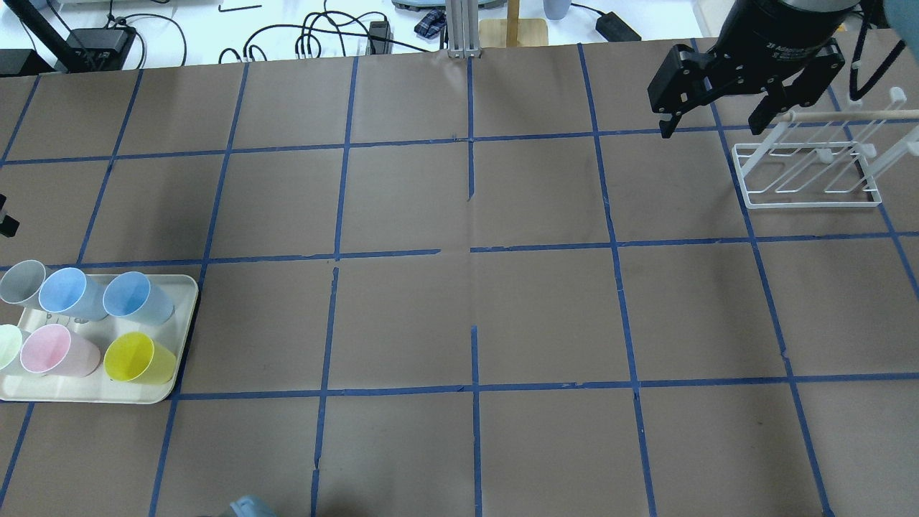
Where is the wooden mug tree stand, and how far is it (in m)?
(512, 31), 1.137 m
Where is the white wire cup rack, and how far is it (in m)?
(815, 164), 0.904 m
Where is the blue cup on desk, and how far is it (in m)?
(555, 9), 1.181 m
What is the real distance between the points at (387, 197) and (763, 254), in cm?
66.6
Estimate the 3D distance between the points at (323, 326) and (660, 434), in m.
0.555
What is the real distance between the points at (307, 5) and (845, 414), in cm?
140.7
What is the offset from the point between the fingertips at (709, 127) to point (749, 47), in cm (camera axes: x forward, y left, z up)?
-12.9, 3.3, 2.8
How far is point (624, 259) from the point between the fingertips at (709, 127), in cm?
37.3
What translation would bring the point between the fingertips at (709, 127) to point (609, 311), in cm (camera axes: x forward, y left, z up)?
30.7, 1.2, -22.2
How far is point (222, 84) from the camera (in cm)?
108.7
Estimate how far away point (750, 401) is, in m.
0.757
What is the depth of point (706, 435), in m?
0.741
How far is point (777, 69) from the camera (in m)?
0.391
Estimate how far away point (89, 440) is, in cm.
78.6
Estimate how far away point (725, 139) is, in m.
0.946
